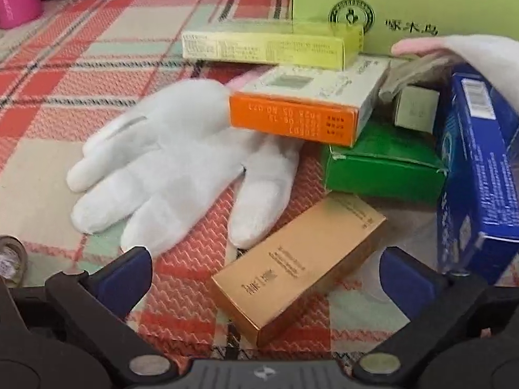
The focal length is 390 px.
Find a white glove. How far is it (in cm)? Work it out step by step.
Position in the image: (175, 169)
Endpoints: (66, 176), (299, 157)
Apparent size = sqrt((299 - 66)^2 + (176 - 157)^2) = 234 px
Physical size ≈ 13.2 cm
Depth = focal length * physical size / apparent size = 390 * 13.2 / 234 = 22.0 cm
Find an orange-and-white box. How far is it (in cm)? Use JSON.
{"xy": [306, 105], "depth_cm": 18.1}
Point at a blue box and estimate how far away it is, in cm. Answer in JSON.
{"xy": [480, 169], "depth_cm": 13.6}
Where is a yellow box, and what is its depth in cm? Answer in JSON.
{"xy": [270, 45], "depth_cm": 24.6}
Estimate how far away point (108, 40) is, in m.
0.331
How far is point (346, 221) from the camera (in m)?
0.175
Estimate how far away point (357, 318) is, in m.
0.161
